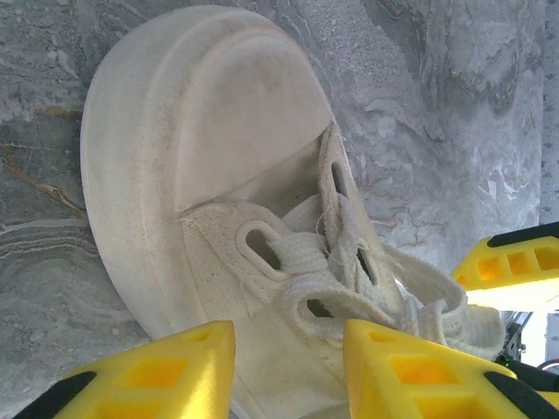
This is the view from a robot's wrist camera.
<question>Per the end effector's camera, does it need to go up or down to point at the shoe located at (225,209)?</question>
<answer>up</answer>
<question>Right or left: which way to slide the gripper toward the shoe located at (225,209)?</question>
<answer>left</answer>
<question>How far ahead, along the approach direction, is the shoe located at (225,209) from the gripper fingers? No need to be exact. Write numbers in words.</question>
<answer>two centimetres</answer>
